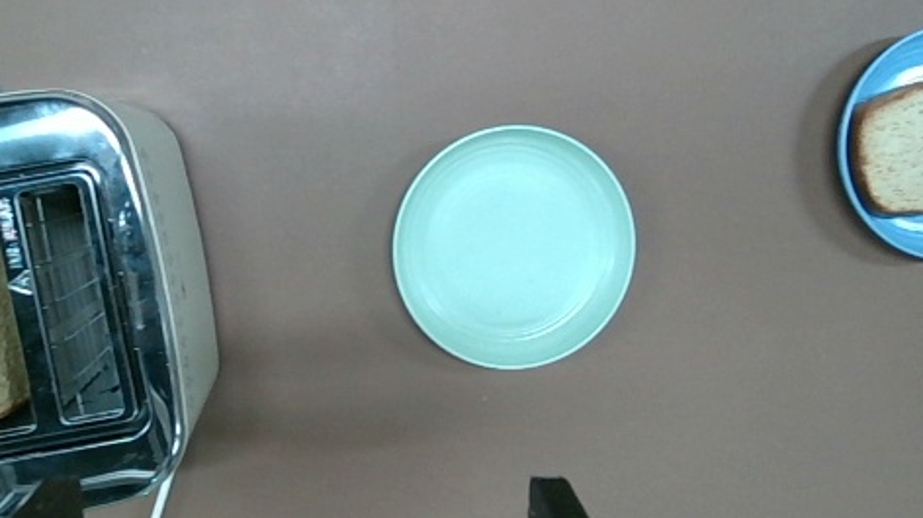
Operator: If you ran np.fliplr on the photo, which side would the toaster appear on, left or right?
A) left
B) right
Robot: B
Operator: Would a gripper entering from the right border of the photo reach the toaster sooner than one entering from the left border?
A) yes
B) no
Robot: B
